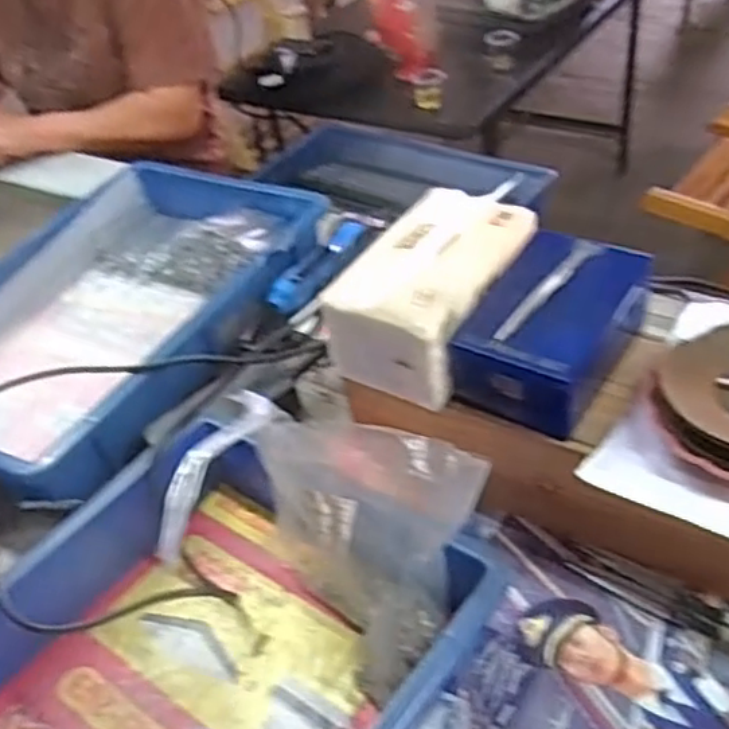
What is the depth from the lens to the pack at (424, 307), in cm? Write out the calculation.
Edge pixels: (465, 192), (365, 385)
True size across the line of sight ~ 16.4 cm
Size in the image = sqrt((465 - 365)**2 + (385 - 192)**2) = 217 px
Focal length ~ 830 px
Distance = focal length * true size / size in the image = 830 * 16.4 / 217 = 62.7 cm
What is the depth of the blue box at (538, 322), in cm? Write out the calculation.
Edge pixels: (609, 243), (498, 417)
True size across the line of sight ~ 14.7 cm
Size in the image = sqrt((609 - 498)**2 + (417 - 243)**2) = 206 px
Distance = focal length * true size / size in the image = 830 * 14.7 / 206 = 59.2 cm
